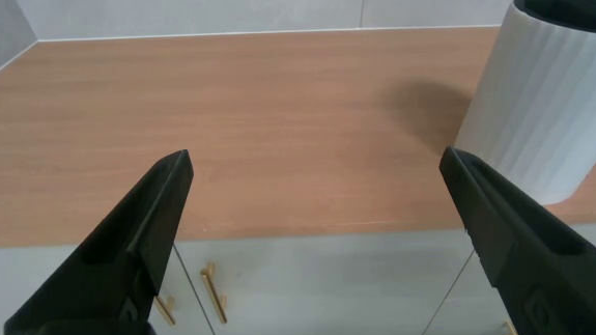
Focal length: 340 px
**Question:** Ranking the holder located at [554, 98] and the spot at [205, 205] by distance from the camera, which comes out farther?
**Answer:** Farther: the spot at [205, 205]

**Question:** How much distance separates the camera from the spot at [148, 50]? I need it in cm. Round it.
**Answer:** That's 71 cm.

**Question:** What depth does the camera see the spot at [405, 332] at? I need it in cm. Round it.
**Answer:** About 72 cm.

